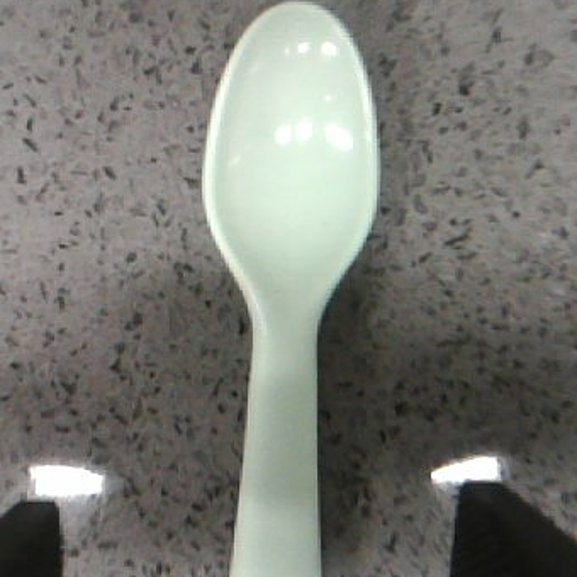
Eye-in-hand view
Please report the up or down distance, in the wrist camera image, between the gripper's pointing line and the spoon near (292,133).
up by 1.9 in

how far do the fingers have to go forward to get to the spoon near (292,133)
2.5 in

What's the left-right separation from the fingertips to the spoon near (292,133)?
right by 0.3 in

